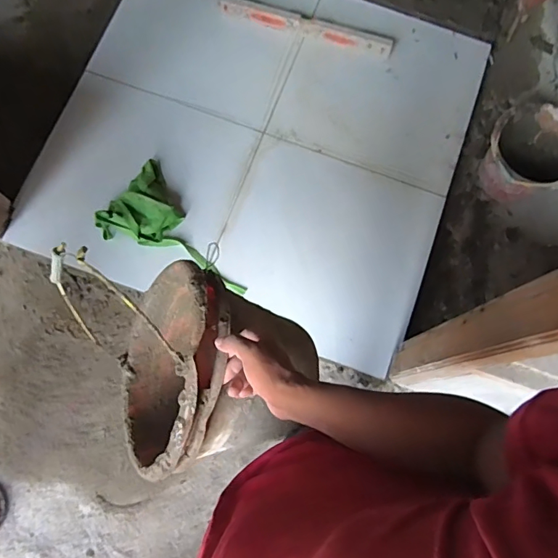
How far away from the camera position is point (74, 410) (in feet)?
4.37

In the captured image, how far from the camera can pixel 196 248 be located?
55.43 inches

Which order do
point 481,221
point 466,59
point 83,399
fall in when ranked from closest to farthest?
point 83,399
point 481,221
point 466,59

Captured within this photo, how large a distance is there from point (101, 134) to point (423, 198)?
1.03 metres

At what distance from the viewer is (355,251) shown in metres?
1.40

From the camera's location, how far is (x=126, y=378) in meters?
0.75

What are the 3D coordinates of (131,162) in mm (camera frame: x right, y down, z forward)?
(-456, -357, 1465)

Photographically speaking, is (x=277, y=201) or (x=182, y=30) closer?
(x=277, y=201)

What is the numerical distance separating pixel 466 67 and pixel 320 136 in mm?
587

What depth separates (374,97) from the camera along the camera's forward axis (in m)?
1.65

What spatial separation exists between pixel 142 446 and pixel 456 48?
171.4 centimetres

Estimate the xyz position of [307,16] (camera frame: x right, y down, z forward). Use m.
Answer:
(0.108, -0.952, 1.732)

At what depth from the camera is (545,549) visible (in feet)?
0.48

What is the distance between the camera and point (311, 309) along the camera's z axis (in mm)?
1405

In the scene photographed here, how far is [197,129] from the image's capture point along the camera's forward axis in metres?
1.55

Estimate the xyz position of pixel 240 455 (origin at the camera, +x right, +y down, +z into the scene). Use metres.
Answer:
(-0.110, 0.522, 1.310)

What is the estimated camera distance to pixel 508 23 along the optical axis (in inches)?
70.77

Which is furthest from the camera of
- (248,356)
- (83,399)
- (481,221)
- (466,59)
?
(466,59)

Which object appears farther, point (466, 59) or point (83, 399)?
point (466, 59)

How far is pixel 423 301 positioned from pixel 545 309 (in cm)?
84.9

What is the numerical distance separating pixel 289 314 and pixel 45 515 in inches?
35.24

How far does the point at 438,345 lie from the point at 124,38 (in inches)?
57.53

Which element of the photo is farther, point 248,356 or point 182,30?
point 182,30
